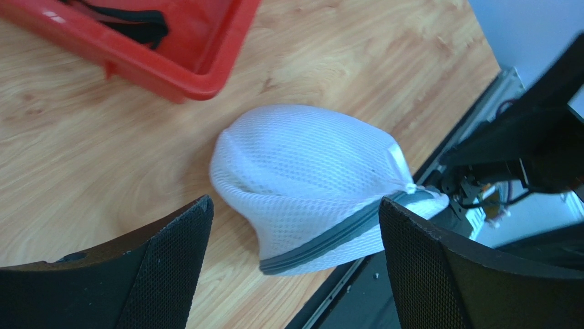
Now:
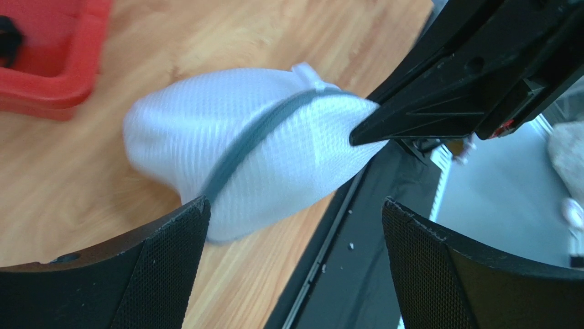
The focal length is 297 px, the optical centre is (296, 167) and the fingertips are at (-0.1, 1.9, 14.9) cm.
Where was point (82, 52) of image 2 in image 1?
[224, 60]
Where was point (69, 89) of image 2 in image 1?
[207, 88]
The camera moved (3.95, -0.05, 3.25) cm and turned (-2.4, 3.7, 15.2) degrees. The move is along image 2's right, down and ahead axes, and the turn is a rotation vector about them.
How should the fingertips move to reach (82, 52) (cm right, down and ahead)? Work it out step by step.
Same point in image 1: (224, 60)
Lens distortion: small
Without the rotation = (224, 60) rotated by (2.4, -3.7, -15.2) degrees = (174, 70)
Parallax in x = 174 - 82 = 92 px
Pixels from centre = 174 - 296 = -122 px
Depth = (focal length * move right - pixels from centre * move ahead) / parallax = (297 * 3.95 - (-122) * 3.25) / 92 = (1173.15 - (-396.5)) / 92 = 1569.65 / 92 = 17.1 cm
Right of the camera ≈ -12.5 cm
Down from the camera ≈ -6.7 cm
Offset = (right, down, depth) - fingertips = (-12.5, -6.7, 17.1) - (-0.1, 1.9, 14.9) = (-12.4, -8.6, 2.2) cm
Would the fingertips close on that exact spot? no
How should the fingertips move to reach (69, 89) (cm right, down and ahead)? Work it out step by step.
Same point in image 1: (207, 88)
Lens distortion: small
Without the rotation = (207, 88) rotated by (2.4, -3.7, -15.2) degrees = (165, 102)
Parallax in x = 165 - 69 = 96 px
Pixels from centre = 165 - 296 = -131 px
Depth = (focal length * move right - pixels from centre * move ahead) / parallax = (297 * 3.95 - (-131) * 3.25) / 96 = (1173.15 - (-425.75)) / 96 = 1598.9 / 96 = 16.7 cm
Right of the camera = (x - centre x) * depth / focal length = (69 - 296) * 16.7 / 297 = -12.8 cm
Down from the camera = (y - centre y) * depth / focal length = (89 - 167) * 16.7 / 297 = -4.4 cm
Offset = (right, down, depth) - fingertips = (-12.8, -4.4, 16.7) - (-0.1, 1.9, 14.9) = (-12.7, -6.3, 1.8) cm
Would the fingertips close on that exact spot? no
